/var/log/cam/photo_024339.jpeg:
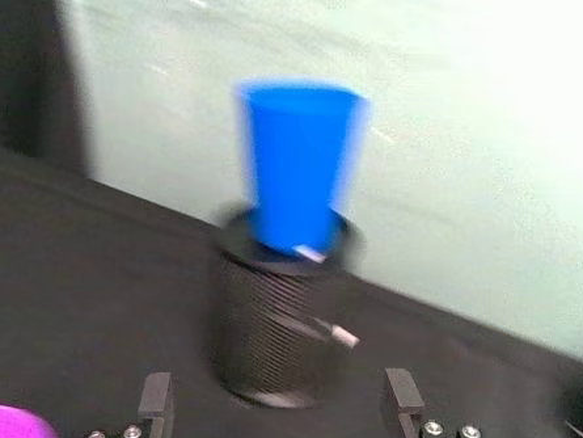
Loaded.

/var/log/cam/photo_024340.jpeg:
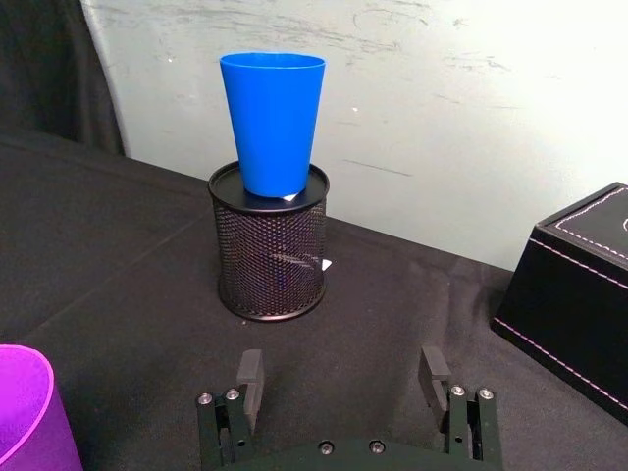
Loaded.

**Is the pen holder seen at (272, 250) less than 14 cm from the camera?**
no

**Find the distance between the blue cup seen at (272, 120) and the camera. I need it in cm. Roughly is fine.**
22 cm

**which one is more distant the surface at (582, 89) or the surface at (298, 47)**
the surface at (298, 47)

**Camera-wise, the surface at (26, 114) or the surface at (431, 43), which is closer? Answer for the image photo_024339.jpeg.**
the surface at (431, 43)

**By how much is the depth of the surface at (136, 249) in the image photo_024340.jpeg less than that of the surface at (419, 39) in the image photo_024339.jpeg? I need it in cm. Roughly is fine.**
25 cm

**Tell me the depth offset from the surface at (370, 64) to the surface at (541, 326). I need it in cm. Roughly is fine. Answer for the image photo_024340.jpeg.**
-32 cm

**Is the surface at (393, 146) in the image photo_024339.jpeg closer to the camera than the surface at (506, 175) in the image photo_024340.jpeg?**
no

